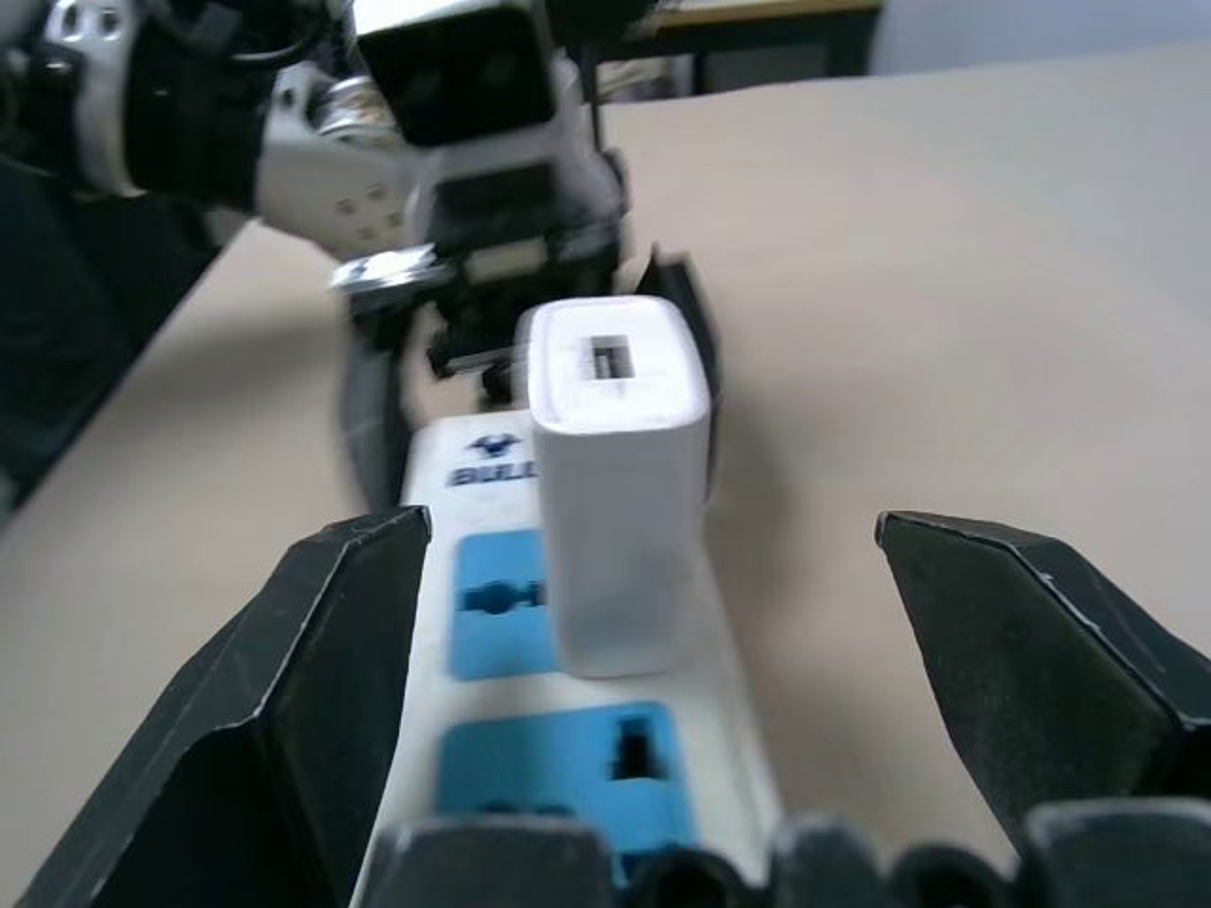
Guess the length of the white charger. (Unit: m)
0.059 m
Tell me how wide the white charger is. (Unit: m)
0.022 m
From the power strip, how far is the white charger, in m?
0.037 m
